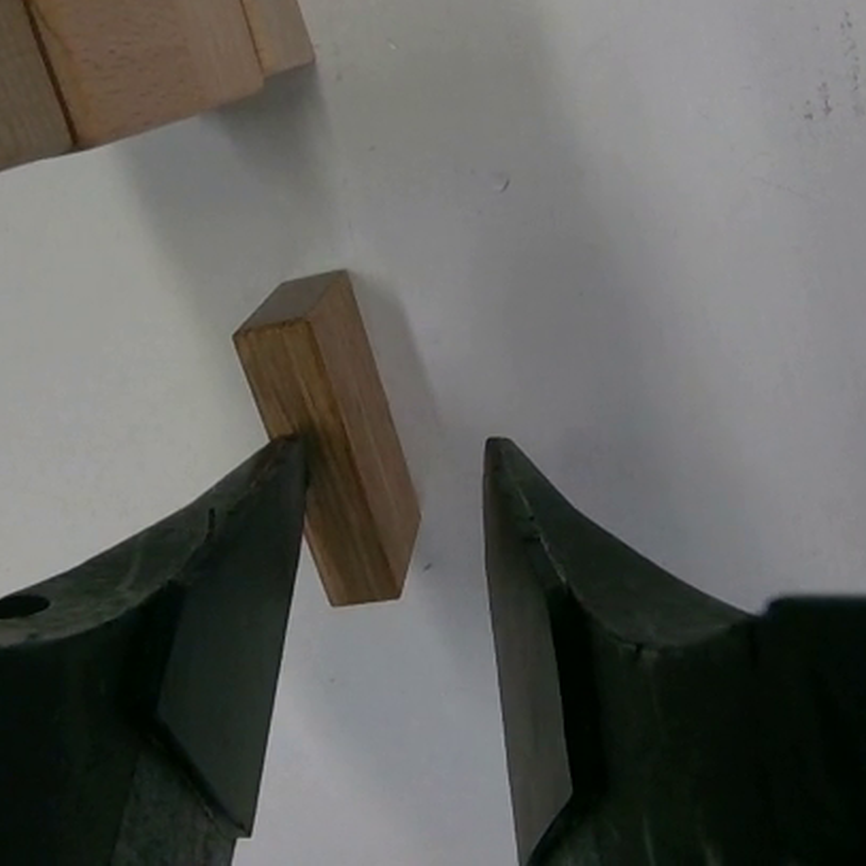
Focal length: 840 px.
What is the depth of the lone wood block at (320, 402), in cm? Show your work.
Physical size ≈ 6.3 cm
Edges: (284, 283), (381, 600)
Size in pixels = √((381 − 284)² + (600 − 283)²) = 332 px
Depth = focal length × physical size / size in pixels = 840 × 6.3 / 332 = 15.9 cm
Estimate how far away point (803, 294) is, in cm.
16.2
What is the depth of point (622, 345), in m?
0.17
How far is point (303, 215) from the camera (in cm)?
16.4
